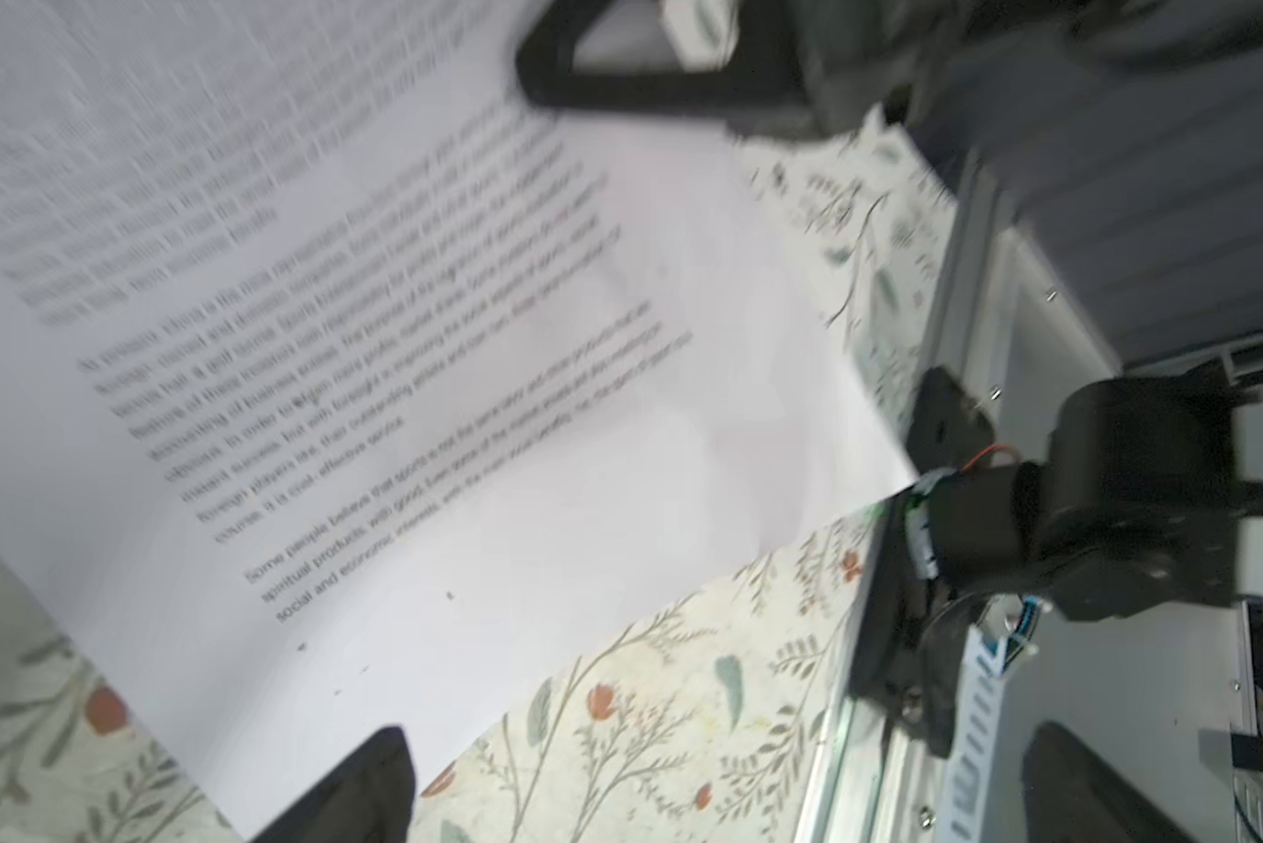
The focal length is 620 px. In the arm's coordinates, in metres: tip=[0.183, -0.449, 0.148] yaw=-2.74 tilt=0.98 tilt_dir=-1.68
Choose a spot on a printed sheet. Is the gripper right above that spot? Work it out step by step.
Printed sheet: at (367, 389)
Going straight down, the gripper lands at: (462, 703)
Error right in the image ≈ -0.044 m
Error up in the image ≈ 0.082 m
Image right, in the arm's axes = (cos(yaw), sin(yaw)) = (cos(-2.74), sin(-2.74)) = (-0.920, -0.391)
Image up, in the arm's axes = (-sin(yaw), cos(yaw)) = (0.391, -0.920)
Move = error right × image right + error up × image up = -0.044 × (-0.920, -0.391) + 0.082 × (0.391, -0.920) = (0.073, -0.058) m
Goal = tip + move = (0.183, -0.449) + (0.073, -0.058) = (0.256, -0.507) m
Distance to move = √(0.073² + (-0.058)²) = 0.093 m
Lined up (within 0.02 m)? 0.093 ≥ 0.02, so no
